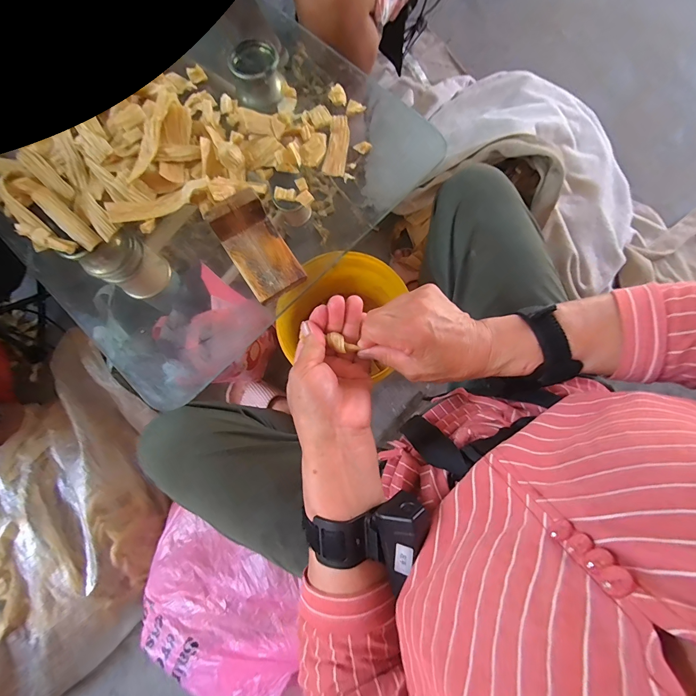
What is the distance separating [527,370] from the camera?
280 mm

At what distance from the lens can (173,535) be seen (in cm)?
66.2

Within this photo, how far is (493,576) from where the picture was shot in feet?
0.60

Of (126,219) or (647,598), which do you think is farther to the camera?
(126,219)

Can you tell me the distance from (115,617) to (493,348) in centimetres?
86.6

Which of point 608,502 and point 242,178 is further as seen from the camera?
point 242,178

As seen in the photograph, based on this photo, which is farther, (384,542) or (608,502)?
(384,542)

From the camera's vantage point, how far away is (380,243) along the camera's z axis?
88.5 centimetres

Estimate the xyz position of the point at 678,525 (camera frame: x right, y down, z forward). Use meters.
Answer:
(0.137, 0.074, 0.141)

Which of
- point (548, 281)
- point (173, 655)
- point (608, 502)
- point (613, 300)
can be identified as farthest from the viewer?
point (173, 655)

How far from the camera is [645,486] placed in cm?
16.1

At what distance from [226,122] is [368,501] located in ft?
1.62

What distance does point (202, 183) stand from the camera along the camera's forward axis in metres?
0.40

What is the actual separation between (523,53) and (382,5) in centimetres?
67.6

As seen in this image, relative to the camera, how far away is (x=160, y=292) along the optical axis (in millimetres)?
570

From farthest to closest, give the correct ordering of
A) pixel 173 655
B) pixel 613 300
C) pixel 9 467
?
1. pixel 9 467
2. pixel 173 655
3. pixel 613 300

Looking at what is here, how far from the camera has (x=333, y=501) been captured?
0.26m

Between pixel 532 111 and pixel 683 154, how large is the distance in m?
0.64

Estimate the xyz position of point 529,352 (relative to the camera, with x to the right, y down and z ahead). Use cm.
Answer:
(14.6, 0.4, 27.4)

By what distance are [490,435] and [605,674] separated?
18.7cm

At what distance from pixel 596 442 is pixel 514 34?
1323 mm

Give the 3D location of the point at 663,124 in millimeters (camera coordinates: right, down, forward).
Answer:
(917, -649, 984)

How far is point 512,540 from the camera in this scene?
0.644 ft
